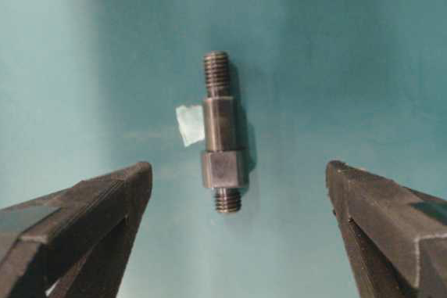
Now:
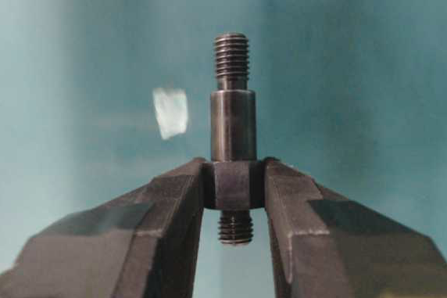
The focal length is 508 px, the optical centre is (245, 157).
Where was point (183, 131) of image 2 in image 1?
[202, 138]
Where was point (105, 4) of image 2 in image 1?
[127, 29]
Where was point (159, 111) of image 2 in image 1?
[181, 123]
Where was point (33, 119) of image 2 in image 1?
[71, 132]
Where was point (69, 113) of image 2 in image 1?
[102, 127]
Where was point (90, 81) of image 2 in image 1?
[118, 98]
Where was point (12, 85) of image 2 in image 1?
[51, 104]
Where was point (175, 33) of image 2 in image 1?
[191, 52]
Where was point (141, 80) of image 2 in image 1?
[163, 96]
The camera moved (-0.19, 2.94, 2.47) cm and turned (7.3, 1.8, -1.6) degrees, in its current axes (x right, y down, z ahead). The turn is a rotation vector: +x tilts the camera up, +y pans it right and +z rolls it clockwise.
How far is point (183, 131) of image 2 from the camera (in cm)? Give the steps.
In image 1: (202, 138)
Lens distortion: small
Without the rotation = (202, 138) rotated by (-7.3, -1.8, 1.6) degrees = (185, 201)
Shift in y = 201 - 131 = 70 px
Pixels from centre = 201 - 157 = 44 px
Depth = (focal length × move down - pixels from centre × move ahead) / shift = (508 × 2.94 - 44 × 2.47) / 70 = (1493.52 - 108.68) / 70 = 1384.84 / 70 = 19.8 cm
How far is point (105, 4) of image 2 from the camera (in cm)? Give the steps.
In image 1: (127, 29)
Lens distortion: small
Without the rotation = (127, 29) rotated by (-7.3, -1.8, 1.6) degrees = (116, 92)
Shift in y = 92 - 4 = 88 px
Pixels from centre = 92 - 157 = -65 px
Depth = (focal length × move down - pixels from centre × move ahead) / shift = (508 × 2.94 - (-65) × 2.47) / 88 = (1493.52 - (-160.55)) / 88 = 1654.07 / 88 = 18.8 cm
